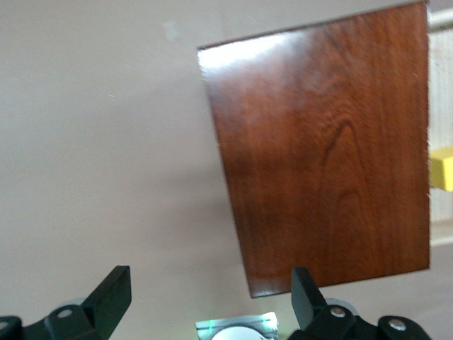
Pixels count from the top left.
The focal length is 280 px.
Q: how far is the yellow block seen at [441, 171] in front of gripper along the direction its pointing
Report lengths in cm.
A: 24.1
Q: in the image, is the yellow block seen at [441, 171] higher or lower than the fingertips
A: higher
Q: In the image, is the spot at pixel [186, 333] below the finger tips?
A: yes
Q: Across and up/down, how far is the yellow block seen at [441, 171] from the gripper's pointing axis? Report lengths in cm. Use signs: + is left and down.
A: (-32.3, -4.3)
